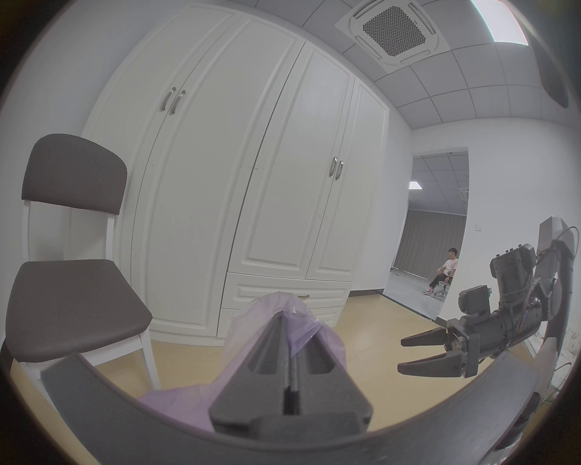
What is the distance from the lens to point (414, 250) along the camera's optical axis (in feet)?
16.726

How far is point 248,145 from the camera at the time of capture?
1.860 feet

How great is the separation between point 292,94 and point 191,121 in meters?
0.468

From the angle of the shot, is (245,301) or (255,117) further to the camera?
(245,301)

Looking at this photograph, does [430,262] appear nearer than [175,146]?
No

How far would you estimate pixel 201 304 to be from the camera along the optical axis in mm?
593

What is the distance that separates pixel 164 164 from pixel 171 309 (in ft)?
1.935

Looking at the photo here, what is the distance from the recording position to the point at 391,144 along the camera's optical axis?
1791 mm

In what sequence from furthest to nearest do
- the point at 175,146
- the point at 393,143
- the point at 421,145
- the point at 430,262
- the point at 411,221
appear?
the point at 411,221
the point at 430,262
the point at 421,145
the point at 393,143
the point at 175,146

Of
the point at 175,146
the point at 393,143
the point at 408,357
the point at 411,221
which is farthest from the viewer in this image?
the point at 411,221

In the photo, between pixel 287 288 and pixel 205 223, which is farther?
pixel 287 288

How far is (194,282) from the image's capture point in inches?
22.34

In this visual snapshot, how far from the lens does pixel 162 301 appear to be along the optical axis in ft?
1.689

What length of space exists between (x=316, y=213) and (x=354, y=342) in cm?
98.9

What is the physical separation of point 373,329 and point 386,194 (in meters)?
1.659

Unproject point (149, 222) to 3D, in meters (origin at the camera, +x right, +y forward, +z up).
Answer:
(-0.520, 0.455, 0.037)

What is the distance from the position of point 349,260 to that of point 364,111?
3.182 feet

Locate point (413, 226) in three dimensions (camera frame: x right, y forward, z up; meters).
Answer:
(4.994, 5.330, 0.265)

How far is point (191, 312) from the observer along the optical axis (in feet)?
1.889

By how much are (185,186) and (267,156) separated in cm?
34.0

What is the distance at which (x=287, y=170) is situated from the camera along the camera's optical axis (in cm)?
65.9

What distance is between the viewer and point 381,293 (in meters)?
2.288

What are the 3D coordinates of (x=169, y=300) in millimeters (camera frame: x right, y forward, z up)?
(-507, 528, -283)
